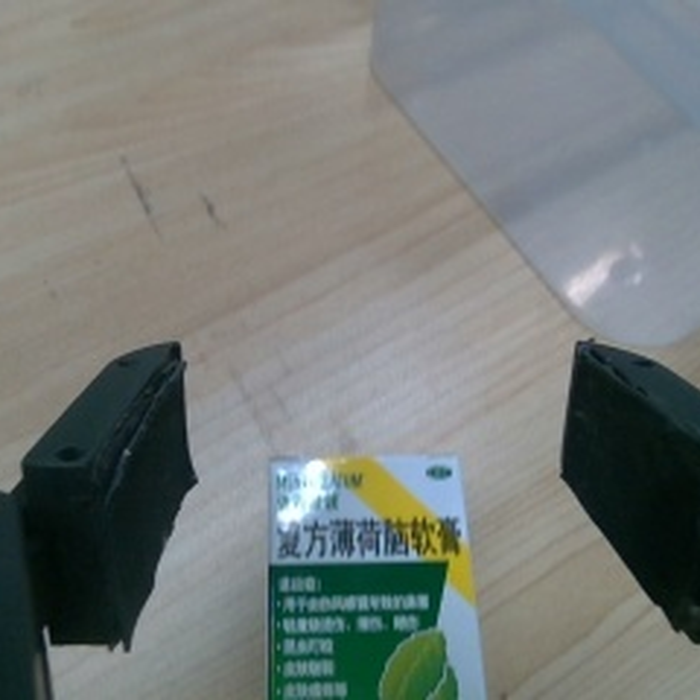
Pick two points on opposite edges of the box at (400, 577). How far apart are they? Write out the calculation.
Real size ≈ 4.4 cm
Opposite edges: (269, 577), (473, 577)
Size in pixels = 473 - 269 = 204 px
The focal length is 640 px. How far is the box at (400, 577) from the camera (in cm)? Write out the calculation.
Distance from the camera = focal length · real size / size in pixels = 640 · 4.4 / 204 = 13.8 cm
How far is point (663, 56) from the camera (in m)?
0.27
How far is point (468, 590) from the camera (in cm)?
13.6
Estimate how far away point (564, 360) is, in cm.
21.0
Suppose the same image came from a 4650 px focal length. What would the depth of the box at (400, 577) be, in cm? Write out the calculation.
Distance from the camera = focal length · real size / size in pixels = 4650 · 4.4 / 204 = 100.3 cm
